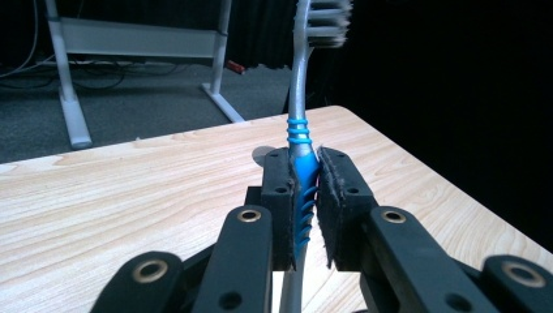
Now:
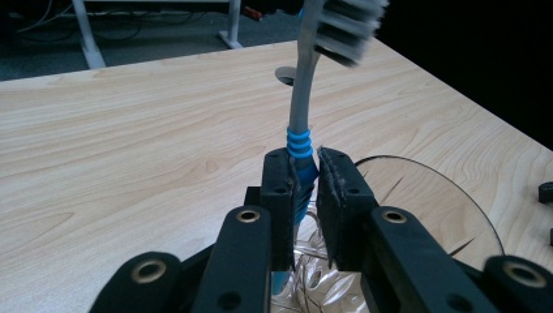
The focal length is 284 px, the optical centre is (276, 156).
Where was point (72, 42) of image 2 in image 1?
[50, 89]
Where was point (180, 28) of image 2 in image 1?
[163, 78]
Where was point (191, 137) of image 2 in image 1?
[156, 238]
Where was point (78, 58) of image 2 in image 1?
[55, 107]
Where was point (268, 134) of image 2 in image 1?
hidden
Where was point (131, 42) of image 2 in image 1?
[112, 91]
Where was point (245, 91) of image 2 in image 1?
[220, 178]
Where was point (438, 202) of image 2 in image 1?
out of view
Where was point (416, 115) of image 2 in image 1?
[394, 199]
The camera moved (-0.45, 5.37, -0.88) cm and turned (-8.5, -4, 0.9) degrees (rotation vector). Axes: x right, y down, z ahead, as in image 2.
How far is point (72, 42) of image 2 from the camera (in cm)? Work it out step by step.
In image 1: (50, 89)
Lens distortion: small
With the camera's turn undone = (50, 89) rotated by (8.5, 4, -0.9) degrees = (70, 51)
Shift in y = 51 - 42 = 9 px, too small to triangulate
Depth ~ 139.5 cm
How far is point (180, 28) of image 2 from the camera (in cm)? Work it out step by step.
In image 1: (163, 78)
Lens distortion: small
With the camera's turn undone = (163, 78) rotated by (8.5, 4, -0.9) degrees = (179, 35)
Shift in y = 35 - 28 = 7 px, too small to triangulate
Depth ~ 168.2 cm
